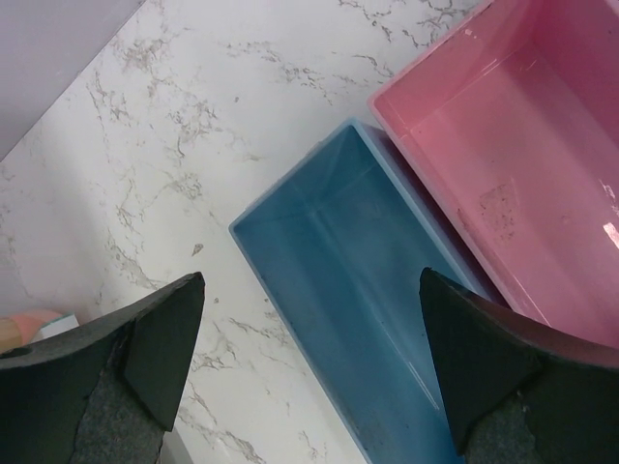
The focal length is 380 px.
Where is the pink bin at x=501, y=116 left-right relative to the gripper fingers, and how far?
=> right 3.6 inches
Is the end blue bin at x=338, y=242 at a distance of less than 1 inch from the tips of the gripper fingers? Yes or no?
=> no
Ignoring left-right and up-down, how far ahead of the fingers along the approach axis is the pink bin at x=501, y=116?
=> 3.1 inches
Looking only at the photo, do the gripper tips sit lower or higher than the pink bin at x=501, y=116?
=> lower
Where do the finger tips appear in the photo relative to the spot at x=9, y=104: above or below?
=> below
